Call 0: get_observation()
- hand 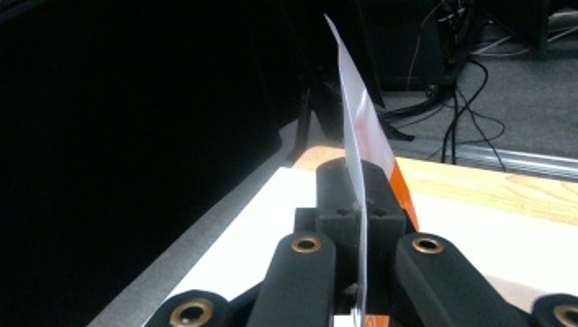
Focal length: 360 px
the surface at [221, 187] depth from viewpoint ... 1.43m
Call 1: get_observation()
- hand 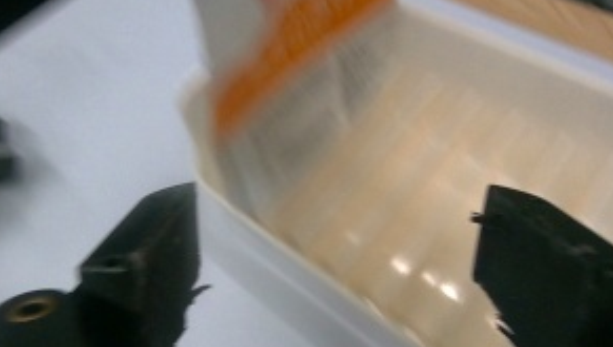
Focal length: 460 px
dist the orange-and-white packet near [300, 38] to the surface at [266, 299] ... 0.15m
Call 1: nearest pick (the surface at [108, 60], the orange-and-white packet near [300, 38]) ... The orange-and-white packet near [300, 38]
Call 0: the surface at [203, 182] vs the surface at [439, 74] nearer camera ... The surface at [203, 182]
